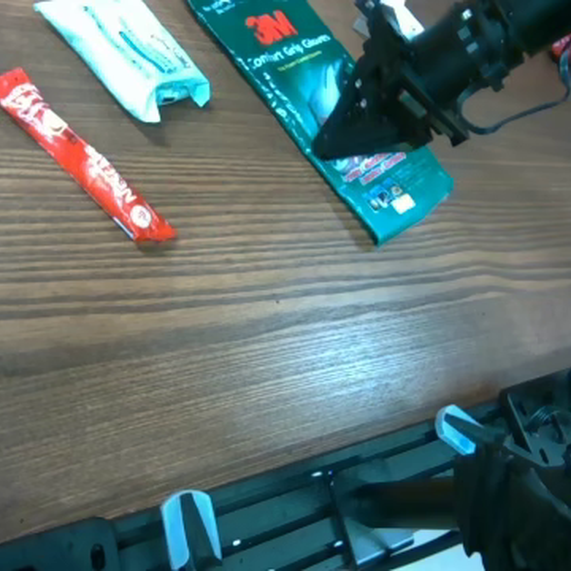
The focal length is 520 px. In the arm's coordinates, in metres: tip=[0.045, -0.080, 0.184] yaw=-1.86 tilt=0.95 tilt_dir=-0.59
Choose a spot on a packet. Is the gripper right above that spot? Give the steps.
Packet: at (86, 165)
Where the gripper would land: (71, 503)
Gap right in the picture ~ -0.018 m (measured parallel to the ground, though from here the point appears right of the landing spot)
Gap up in the picture ~ 0.200 m
Picture right, in the arm's axes = (cos(yaw), sin(yaw)) = (cos(-1.86), sin(-1.86)) = (-0.285, -0.958)
Picture up, in the arm's axes = (-sin(yaw), cos(yaw)) = (0.958, -0.285)
Move = gap right * picture right + gap up * picture up = -0.018 * (-0.285, -0.958) + 0.200 * (0.958, -0.285) = (0.197, -0.040) m
Goal = tip + move = (0.045, -0.080) + (0.197, -0.040) = (0.242, -0.120) m
Distance to move = sqrt(0.197**2 + (-0.040)**2) = 0.201 m
Lined up (within 0.02 m)? 0.201 >= 0.02, so no
